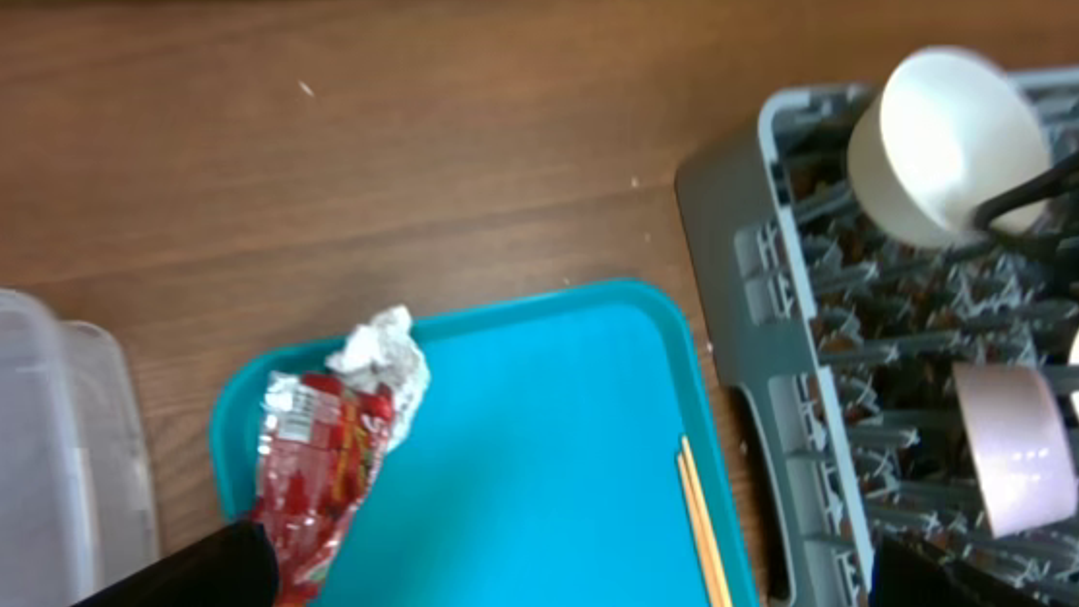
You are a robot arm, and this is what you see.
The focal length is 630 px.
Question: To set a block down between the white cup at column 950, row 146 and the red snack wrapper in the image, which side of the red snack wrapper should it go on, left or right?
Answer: Right.

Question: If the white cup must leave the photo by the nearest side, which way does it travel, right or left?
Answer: Right.

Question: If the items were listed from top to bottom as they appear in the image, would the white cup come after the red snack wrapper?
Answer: No.

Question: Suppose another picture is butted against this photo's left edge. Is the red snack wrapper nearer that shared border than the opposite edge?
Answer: Yes.

